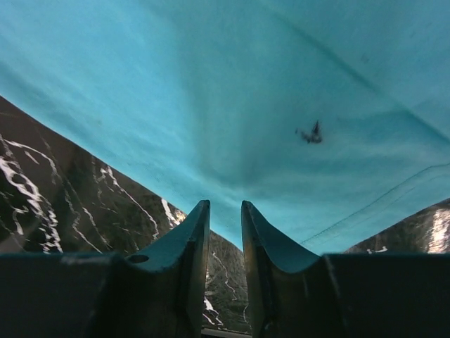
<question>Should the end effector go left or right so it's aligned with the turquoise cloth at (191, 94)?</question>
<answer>Left, judging by the image.</answer>
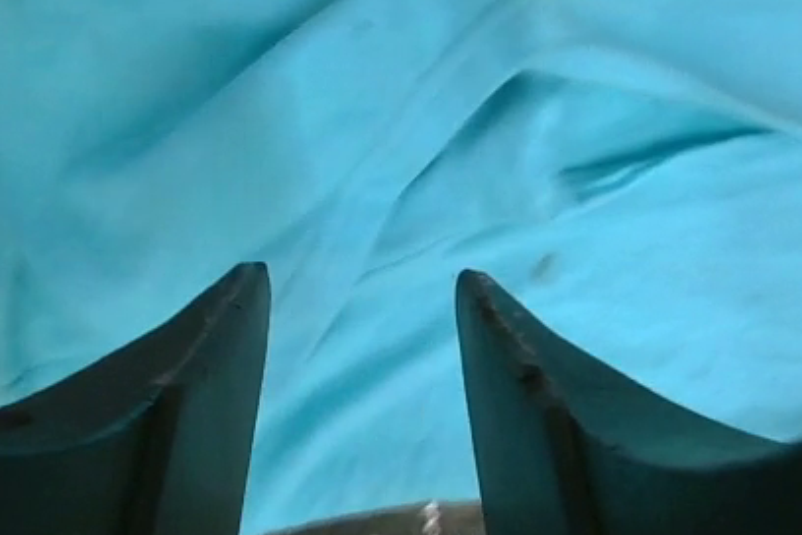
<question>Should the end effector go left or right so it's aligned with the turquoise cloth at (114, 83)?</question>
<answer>Left, judging by the image.</answer>
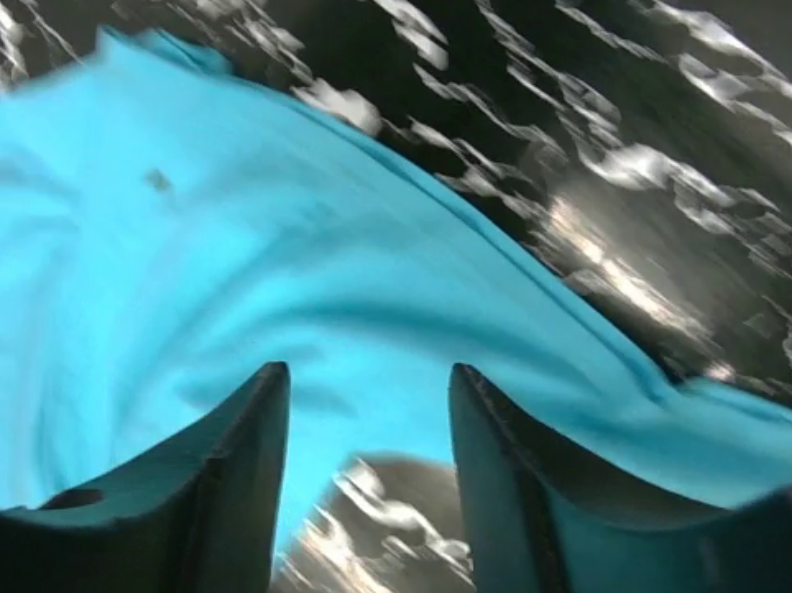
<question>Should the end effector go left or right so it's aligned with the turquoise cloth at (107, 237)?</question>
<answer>Left, judging by the image.</answer>
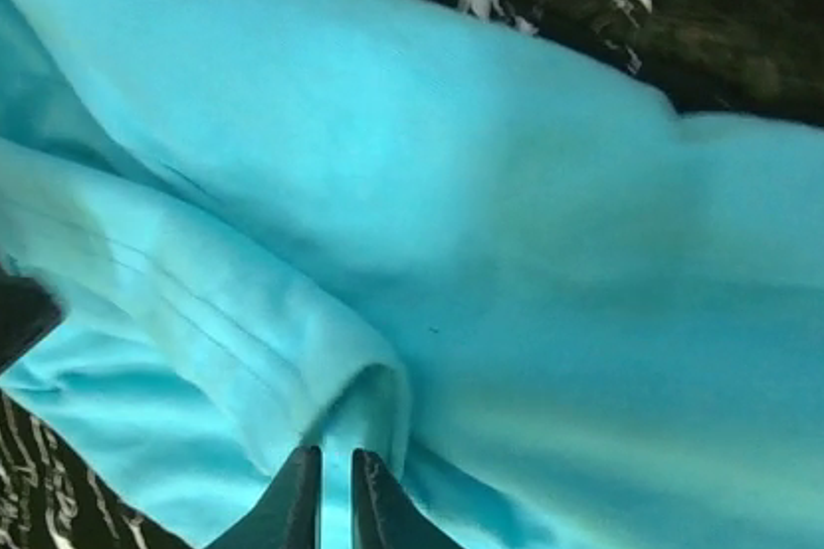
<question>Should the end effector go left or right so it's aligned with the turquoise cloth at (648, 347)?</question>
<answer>Right, judging by the image.</answer>
